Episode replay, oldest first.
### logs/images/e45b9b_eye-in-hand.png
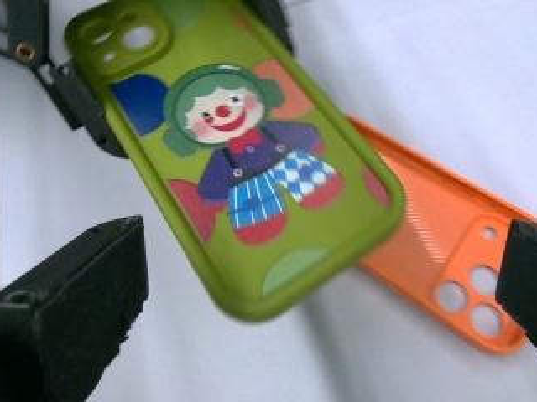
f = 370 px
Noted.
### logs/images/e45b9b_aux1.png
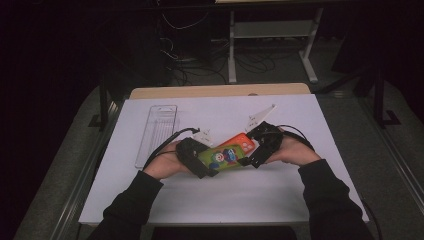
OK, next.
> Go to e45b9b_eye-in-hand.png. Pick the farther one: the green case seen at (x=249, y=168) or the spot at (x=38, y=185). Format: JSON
{"estimate": "spot at (x=38, y=185)"}
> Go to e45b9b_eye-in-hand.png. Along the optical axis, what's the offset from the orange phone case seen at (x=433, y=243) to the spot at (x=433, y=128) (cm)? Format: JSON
{"estimate_cm": 3.3}
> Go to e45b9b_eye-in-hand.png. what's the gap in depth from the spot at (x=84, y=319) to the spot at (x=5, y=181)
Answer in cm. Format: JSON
{"estimate_cm": 17.6}
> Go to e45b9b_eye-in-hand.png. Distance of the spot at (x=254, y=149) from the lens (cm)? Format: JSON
{"estimate_cm": 13.4}
